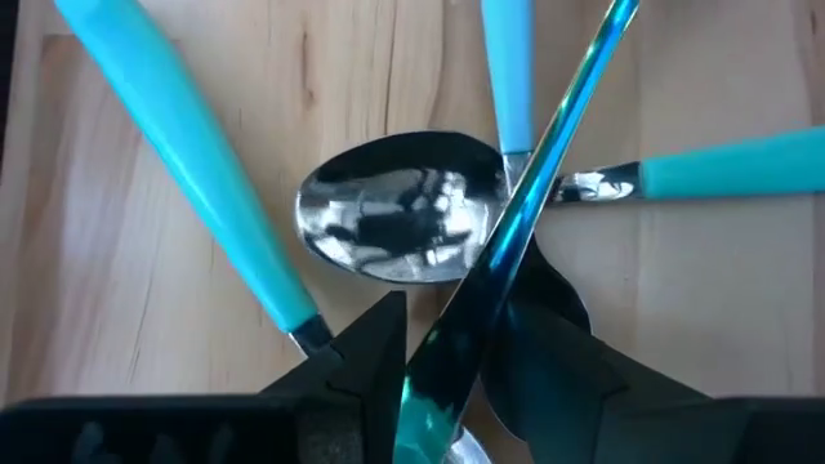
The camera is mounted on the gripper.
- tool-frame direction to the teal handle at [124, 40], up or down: up
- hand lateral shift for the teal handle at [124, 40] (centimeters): left: 7.6
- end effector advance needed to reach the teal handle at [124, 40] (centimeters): 0.7
